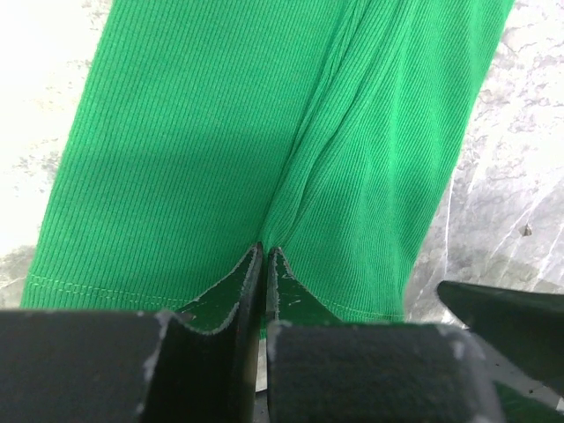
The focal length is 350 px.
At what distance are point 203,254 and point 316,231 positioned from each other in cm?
5.3

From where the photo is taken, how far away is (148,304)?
0.435 ft

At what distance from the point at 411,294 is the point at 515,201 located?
106 mm

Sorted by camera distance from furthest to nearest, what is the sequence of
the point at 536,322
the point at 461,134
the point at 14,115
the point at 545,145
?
the point at 545,145
the point at 461,134
the point at 536,322
the point at 14,115

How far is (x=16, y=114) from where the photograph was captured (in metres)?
0.110

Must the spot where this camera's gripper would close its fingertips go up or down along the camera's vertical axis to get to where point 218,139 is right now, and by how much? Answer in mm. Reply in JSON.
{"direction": "up", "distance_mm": 46}

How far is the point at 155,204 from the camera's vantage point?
12.8cm

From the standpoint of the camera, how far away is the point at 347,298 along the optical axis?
0.173 meters

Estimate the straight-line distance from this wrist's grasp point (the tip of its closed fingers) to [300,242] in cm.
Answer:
1.8

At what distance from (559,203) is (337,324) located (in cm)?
31.7

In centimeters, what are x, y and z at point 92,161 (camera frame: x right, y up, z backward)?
(-6.3, 1.7, -11.5)

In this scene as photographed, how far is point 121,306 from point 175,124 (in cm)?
7.0

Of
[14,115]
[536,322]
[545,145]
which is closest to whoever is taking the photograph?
[14,115]

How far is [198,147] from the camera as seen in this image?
13.1 centimetres

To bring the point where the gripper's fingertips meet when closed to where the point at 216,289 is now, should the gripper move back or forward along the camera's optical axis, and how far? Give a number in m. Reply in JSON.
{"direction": "back", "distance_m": 0.054}

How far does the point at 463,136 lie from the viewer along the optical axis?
0.191m

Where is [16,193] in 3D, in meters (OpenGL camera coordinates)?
(-0.089, 0.007, -0.115)

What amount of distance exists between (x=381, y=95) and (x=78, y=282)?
5.77 inches

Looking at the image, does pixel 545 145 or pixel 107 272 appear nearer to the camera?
pixel 107 272

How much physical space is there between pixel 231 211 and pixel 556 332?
141mm

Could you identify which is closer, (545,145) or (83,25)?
(83,25)

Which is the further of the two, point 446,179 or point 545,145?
point 545,145

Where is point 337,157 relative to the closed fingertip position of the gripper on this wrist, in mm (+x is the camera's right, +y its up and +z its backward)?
(31, 43, -5)

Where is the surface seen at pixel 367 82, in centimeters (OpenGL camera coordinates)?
(3.9, 5.9, -15.4)

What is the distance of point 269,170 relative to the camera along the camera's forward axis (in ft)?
0.483

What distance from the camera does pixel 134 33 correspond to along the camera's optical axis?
4.47 inches

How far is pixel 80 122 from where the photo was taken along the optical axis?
4.44 inches
